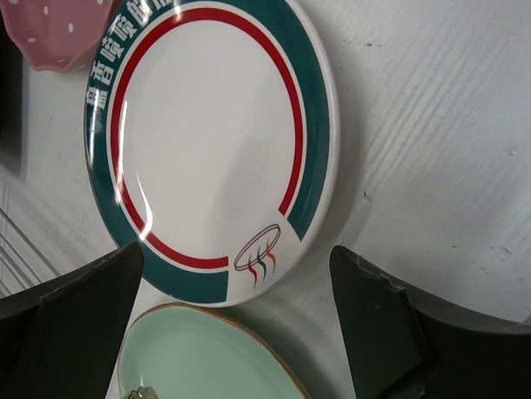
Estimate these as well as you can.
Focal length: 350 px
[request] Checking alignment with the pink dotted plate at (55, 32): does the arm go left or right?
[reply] left
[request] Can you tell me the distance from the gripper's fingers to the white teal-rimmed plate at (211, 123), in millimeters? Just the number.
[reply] 104
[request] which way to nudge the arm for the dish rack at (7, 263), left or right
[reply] left
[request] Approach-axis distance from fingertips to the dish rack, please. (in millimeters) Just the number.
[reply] 146
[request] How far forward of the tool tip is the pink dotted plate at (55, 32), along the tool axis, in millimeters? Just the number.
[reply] 216
